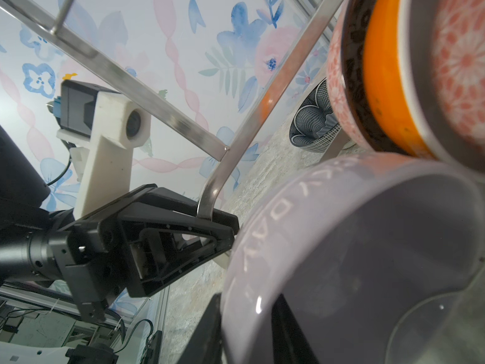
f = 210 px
What's the left-right and up-down distance between where the gripper is pointing and the orange bowl located at x=385, y=81 (m)?
Right: 0.059 m and up: 0.085 m
How far must you still advance to be level with the orange bowl located at x=385, y=81 (m)?
0.035 m
How much farther forward along the approach axis is the pink-backed bowls located at x=482, y=81 than the fingertips (m)?
0.007 m
How far left/right must the TCP travel to sit in line with the pink-backed bowls located at x=482, y=81 (m)?
Right: 0.071 m
